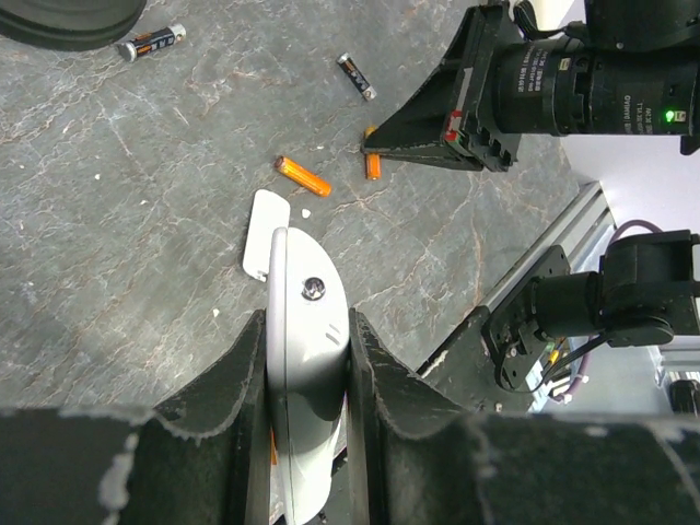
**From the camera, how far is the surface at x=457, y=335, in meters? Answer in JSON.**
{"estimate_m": 0.422}

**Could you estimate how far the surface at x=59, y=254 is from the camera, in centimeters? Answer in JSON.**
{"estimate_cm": 21.8}

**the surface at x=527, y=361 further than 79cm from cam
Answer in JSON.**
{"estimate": false}

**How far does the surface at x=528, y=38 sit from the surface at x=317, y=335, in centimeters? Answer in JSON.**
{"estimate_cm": 29.8}

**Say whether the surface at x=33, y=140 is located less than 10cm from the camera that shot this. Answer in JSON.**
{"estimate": false}

